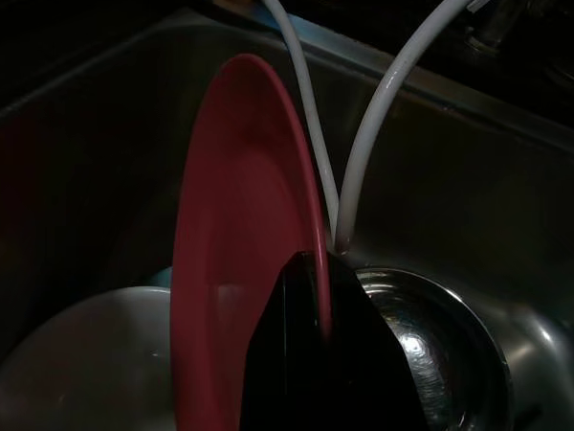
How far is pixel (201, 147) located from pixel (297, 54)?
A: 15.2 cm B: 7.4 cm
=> A
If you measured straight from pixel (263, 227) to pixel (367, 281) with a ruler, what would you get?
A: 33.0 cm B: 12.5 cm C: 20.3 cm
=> C
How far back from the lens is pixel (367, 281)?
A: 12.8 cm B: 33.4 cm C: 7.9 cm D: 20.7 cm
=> B
